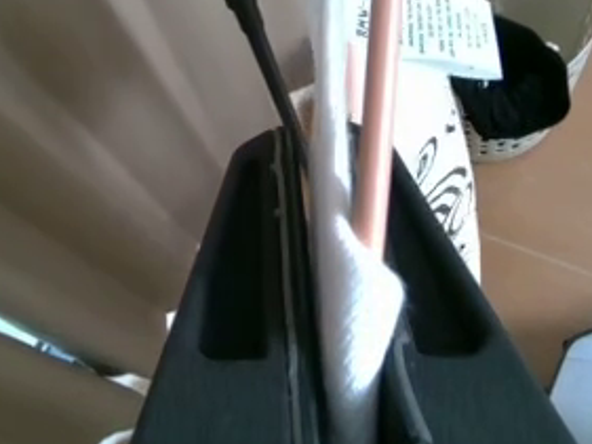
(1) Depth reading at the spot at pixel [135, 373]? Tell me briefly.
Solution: The depth is 1.30 metres.
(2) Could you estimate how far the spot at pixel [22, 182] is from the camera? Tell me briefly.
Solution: Close to 0.82 metres.
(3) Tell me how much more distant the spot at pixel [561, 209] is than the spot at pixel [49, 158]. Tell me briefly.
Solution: by 0.54 metres
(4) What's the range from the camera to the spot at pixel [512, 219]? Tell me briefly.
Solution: The spot at pixel [512, 219] sits about 1.39 metres away.
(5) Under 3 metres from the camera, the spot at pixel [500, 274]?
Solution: Yep
